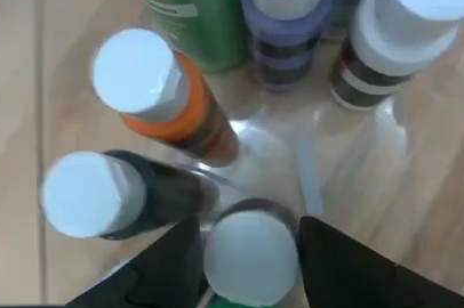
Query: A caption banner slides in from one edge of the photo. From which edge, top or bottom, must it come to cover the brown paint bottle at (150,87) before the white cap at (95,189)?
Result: Top.
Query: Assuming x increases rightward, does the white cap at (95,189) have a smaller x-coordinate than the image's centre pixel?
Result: Yes.
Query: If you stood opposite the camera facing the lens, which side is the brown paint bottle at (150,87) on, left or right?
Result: Right.
